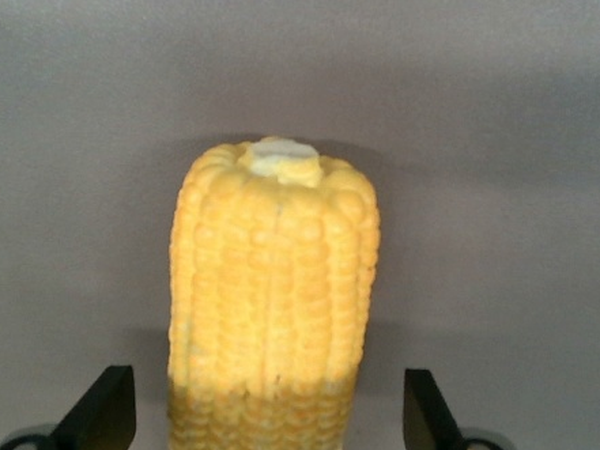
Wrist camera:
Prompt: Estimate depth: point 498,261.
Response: Around 16cm.

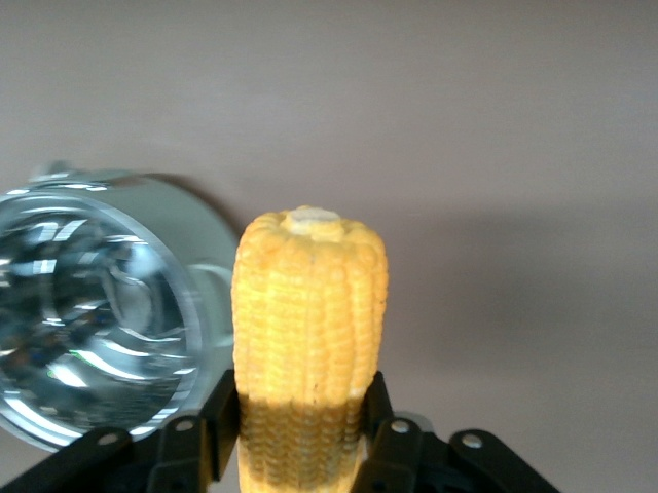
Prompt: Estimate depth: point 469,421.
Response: Around 44cm.

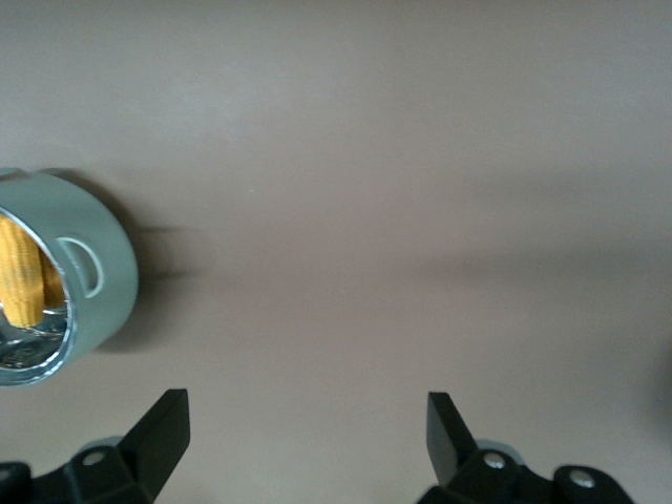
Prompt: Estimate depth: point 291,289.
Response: Around 54cm.

